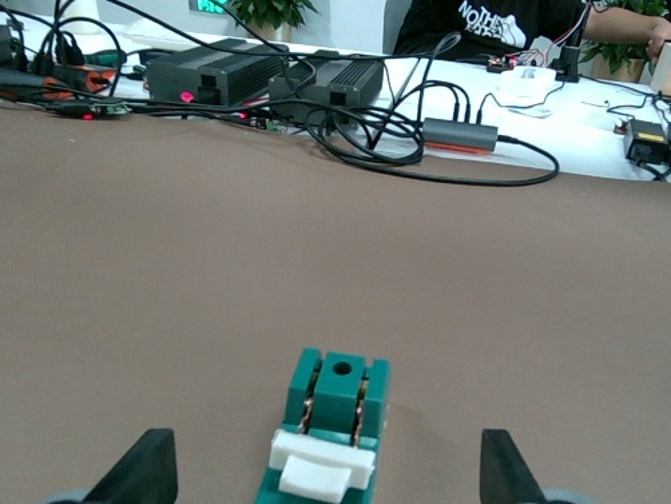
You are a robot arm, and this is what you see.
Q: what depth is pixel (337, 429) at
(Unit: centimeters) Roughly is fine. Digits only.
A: 22
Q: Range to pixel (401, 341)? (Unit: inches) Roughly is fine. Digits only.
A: 13
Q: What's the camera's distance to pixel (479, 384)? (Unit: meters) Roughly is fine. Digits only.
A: 0.29
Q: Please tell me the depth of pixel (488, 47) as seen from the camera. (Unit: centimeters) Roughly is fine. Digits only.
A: 156
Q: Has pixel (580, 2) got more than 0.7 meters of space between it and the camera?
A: Yes.
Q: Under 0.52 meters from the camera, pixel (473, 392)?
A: Yes.
